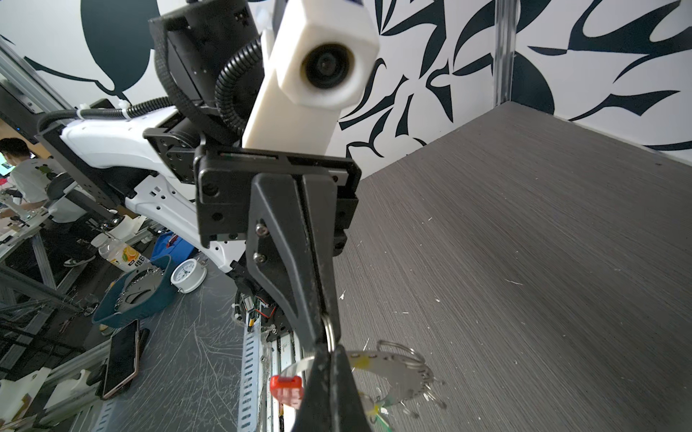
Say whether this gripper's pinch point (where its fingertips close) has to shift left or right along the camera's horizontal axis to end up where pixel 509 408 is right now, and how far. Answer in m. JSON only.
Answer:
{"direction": "right", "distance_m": 0.221}

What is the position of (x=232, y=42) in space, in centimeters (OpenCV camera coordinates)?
(-6.3, -10.6, 15.5)

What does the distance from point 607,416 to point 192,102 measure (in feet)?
1.615

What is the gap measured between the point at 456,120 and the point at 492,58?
0.537 ft

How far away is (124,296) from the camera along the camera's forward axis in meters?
0.747

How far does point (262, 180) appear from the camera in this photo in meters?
0.118

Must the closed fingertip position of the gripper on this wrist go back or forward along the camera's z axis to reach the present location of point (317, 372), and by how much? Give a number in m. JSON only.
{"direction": "back", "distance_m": 0.019}

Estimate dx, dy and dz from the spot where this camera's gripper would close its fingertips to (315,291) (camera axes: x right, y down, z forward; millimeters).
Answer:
(-5, -22, 9)

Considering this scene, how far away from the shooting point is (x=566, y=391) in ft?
0.933

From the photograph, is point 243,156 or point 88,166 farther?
point 88,166

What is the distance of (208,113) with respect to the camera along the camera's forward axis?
0.174 meters

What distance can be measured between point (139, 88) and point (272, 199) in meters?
0.656

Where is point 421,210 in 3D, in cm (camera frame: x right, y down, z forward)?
(21.0, -1.7, 55.2)

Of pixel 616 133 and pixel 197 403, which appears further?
pixel 616 133

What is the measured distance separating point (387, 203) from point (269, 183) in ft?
1.716

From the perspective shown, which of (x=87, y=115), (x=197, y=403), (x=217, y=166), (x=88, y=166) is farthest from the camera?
(x=197, y=403)

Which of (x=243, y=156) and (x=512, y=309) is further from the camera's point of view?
(x=512, y=309)

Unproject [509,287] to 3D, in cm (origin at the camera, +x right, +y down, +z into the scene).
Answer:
(28.2, 10.2, 37.8)

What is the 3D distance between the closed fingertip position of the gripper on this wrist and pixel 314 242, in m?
0.045

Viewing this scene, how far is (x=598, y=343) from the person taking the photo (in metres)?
0.299

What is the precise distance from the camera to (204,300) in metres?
0.646

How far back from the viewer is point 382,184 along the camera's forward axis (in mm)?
670

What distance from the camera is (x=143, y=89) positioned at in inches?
21.81

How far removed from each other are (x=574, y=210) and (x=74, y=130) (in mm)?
758

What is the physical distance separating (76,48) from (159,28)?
1.919 ft

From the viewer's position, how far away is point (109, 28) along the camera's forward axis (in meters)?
0.485

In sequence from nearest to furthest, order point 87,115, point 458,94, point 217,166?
point 217,166
point 87,115
point 458,94
